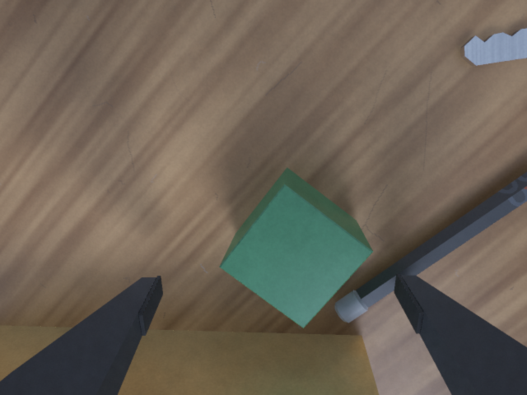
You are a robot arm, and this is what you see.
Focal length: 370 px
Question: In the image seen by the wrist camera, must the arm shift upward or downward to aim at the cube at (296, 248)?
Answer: up

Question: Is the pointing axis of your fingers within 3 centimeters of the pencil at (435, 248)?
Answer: nope

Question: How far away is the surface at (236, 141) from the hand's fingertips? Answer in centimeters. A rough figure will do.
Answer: approximately 5 centimeters

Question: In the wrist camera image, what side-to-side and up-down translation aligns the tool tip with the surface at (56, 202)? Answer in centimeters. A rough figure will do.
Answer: 8 centimeters left and 2 centimeters up

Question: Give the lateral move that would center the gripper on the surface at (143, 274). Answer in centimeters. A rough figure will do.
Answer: 5 centimeters left

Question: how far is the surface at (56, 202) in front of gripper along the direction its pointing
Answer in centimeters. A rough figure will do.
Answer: approximately 2 centimeters

